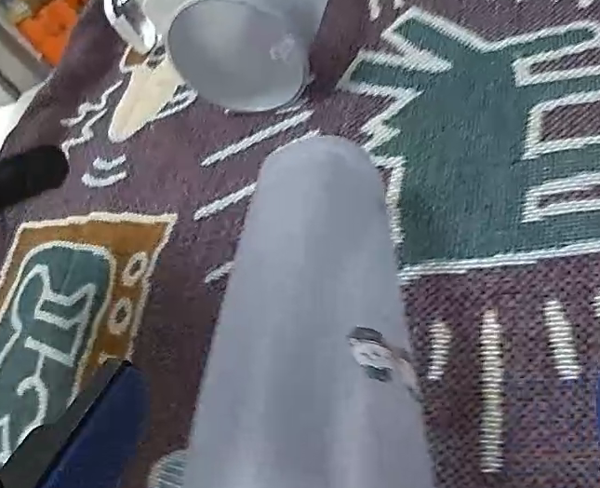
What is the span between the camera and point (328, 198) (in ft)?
0.69

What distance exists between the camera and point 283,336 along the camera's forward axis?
170 millimetres

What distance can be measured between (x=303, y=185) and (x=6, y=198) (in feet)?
0.38

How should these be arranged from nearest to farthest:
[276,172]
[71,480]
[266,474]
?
[71,480]
[266,474]
[276,172]

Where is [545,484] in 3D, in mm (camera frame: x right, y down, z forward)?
(80, 83, 170)

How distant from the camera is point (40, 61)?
8.855 ft

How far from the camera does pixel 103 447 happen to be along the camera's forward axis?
0.325 feet

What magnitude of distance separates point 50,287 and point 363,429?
29.0cm

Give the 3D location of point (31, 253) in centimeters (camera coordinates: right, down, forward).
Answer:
(-20.6, 1.0, 40.5)

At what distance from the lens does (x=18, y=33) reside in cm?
253.1

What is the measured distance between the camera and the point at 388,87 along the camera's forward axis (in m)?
0.30

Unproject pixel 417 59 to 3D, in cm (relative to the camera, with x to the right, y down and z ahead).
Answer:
(6.4, -10.2, 30.2)

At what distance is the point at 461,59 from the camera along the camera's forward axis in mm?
284

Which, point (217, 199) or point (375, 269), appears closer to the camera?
point (375, 269)

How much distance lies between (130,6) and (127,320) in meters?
0.26

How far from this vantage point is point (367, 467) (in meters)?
0.14

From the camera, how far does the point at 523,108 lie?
249 millimetres

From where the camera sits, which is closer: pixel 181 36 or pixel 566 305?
pixel 566 305

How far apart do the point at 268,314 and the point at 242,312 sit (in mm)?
11

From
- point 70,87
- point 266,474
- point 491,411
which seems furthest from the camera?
point 70,87

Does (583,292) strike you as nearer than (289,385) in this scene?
No

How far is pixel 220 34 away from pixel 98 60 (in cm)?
24.4

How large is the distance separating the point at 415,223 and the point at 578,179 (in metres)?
0.07
